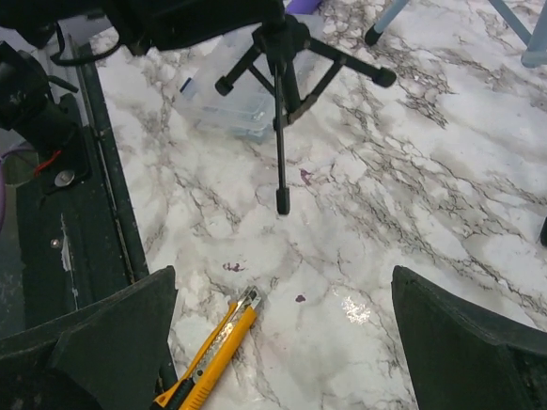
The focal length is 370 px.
To get my fingers lined up with the tripod mount at (282, 38), which way and how far do I move sideways? Give it in cm. Count left as positive. -> 0.3
would 8.4 cm of forward travel leave the gripper short of the tripod mount at (282, 38) -> yes
fingertips to the tripod leg at (381, 75) under 10 cm? -> no
